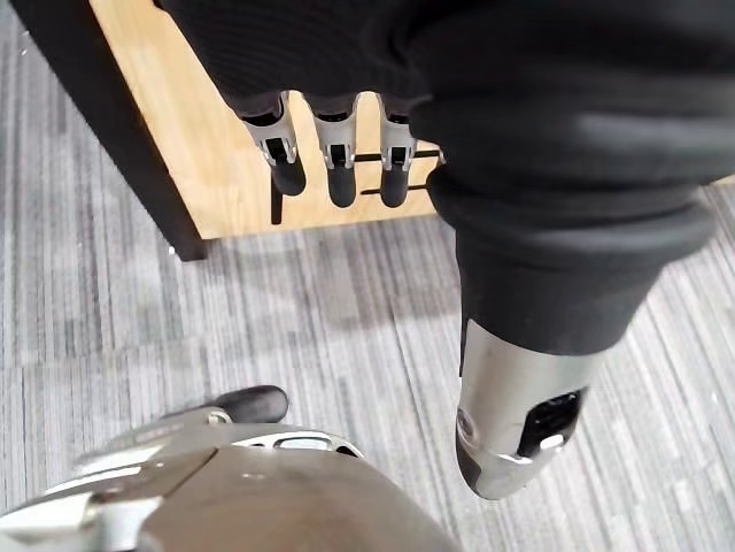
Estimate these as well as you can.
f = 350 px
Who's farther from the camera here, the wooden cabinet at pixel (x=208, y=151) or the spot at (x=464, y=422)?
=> wooden cabinet at pixel (x=208, y=151)
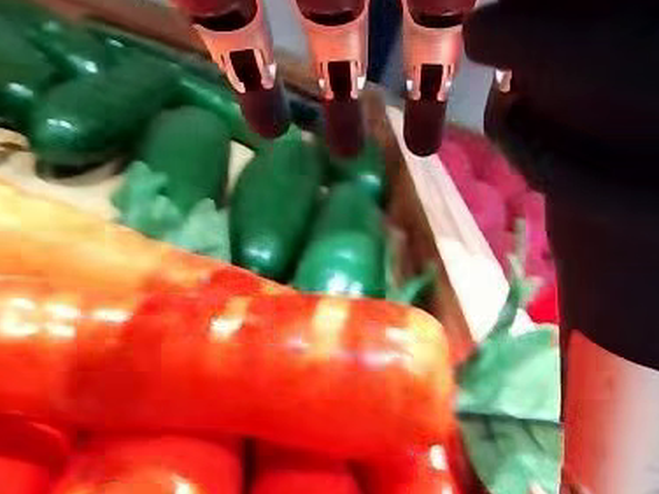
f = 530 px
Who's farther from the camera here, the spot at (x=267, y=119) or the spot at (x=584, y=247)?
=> spot at (x=267, y=119)
